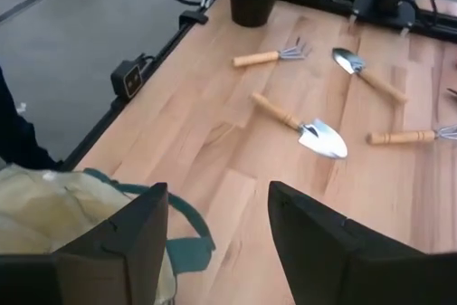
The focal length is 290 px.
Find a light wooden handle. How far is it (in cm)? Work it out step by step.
Position in the image: (276, 111)
Edge pixels: (251, 95), (298, 127)
Size in the image = √((298 - 251)² + (127 - 95)²) = 57 px
Physical size ≈ 9.1 cm
Distance = focal length × physical size / size in the image = 290 × 9.1 / 57 = 46.3 cm
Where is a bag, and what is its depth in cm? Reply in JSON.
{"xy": [30, 209], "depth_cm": 29.4}
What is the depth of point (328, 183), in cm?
41.3
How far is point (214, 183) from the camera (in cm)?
41.2
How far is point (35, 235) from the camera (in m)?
0.321
